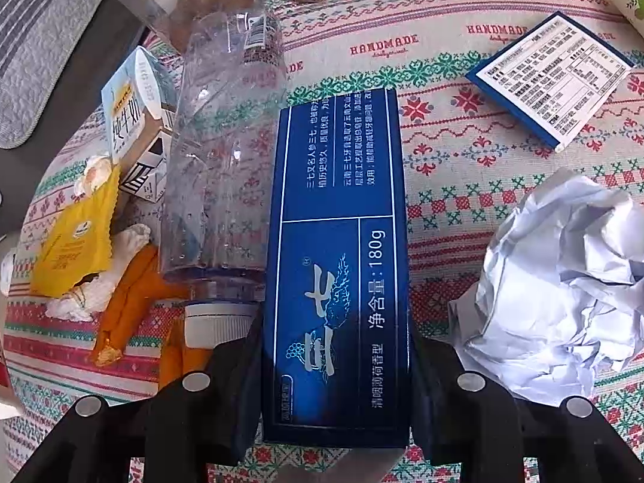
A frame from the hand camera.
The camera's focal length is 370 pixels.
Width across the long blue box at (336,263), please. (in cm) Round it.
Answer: Around 4 cm across.
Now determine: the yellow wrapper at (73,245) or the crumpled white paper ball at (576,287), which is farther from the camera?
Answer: The yellow wrapper, it's more distant.
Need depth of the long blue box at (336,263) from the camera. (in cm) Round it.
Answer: 11 cm or so.
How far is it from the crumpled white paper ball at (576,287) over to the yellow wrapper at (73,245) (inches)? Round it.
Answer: They're about 10 in apart.
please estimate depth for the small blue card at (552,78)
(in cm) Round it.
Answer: Estimated at 15 cm.
